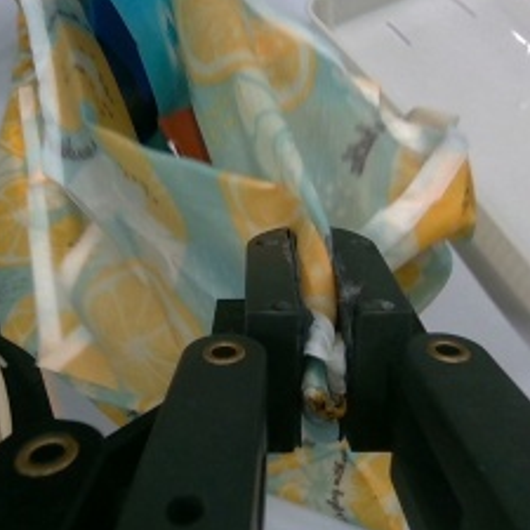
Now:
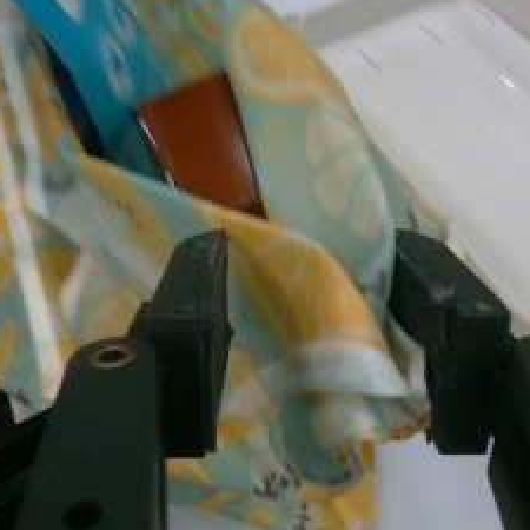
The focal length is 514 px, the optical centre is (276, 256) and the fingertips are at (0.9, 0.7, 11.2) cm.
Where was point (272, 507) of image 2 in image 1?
[305, 482]
